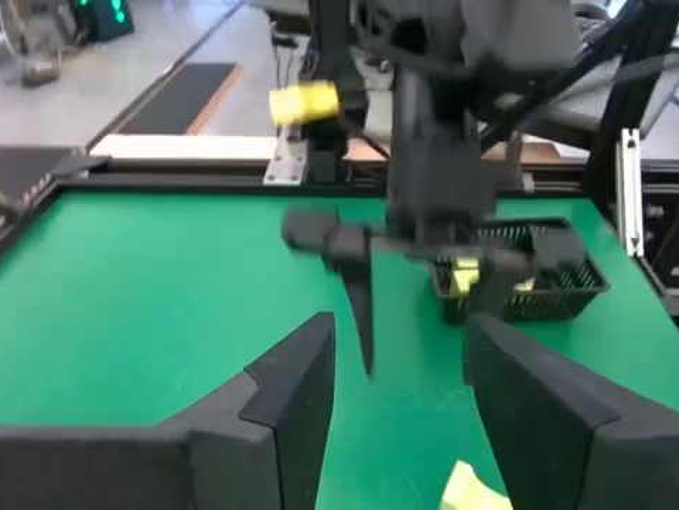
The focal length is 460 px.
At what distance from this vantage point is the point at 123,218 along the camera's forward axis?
0.593 m

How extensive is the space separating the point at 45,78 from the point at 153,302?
3.942m

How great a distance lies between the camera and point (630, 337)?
0.417 m

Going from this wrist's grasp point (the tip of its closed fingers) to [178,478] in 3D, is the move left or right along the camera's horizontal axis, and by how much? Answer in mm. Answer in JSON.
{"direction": "left", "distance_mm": 28}

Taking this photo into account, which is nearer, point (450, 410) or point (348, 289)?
point (348, 289)

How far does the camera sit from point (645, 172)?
62.1 centimetres

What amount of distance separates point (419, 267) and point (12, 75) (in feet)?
14.035

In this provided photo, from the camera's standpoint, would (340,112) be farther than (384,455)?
Yes

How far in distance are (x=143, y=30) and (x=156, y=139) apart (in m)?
4.599

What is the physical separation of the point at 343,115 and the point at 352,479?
40.1 cm

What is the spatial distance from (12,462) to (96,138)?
10.236 ft

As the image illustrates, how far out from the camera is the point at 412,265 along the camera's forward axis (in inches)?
20.02

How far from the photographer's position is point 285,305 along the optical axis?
0.469 meters

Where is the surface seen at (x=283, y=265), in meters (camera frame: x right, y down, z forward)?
(-0.061, 0.012, 0.515)

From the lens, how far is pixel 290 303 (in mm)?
470

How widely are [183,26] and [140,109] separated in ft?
6.779

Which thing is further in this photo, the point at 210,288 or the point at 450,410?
the point at 210,288

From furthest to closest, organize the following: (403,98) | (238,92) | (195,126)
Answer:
(238,92)
(195,126)
(403,98)

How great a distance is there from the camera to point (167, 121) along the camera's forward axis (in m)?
2.920

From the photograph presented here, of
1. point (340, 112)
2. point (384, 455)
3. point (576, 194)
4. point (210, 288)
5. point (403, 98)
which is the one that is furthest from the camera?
point (576, 194)

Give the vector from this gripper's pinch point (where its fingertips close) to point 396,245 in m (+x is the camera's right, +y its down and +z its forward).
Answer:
(0.021, -0.026, 0.176)

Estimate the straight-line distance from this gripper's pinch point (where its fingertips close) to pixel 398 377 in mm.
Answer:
303

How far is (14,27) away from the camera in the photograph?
397.9 centimetres

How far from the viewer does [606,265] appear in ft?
1.623

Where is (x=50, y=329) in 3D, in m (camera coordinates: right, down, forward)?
(-0.280, 0.072, 0.453)

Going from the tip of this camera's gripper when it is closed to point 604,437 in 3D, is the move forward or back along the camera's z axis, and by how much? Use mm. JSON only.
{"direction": "back", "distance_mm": 55}

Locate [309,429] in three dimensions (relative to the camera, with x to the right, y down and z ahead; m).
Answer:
(-0.005, 0.030, 0.077)
